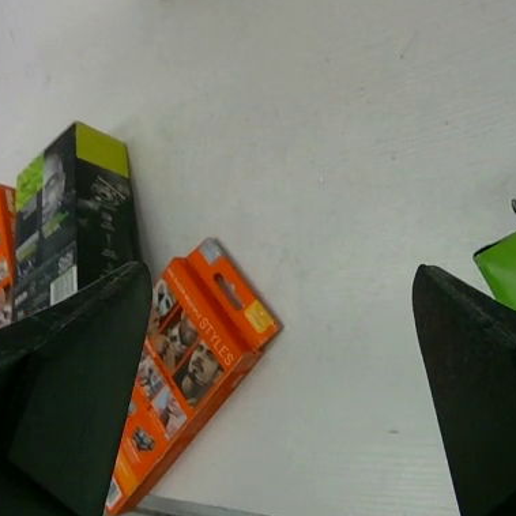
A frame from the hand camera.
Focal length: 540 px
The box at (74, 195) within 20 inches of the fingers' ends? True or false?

True.

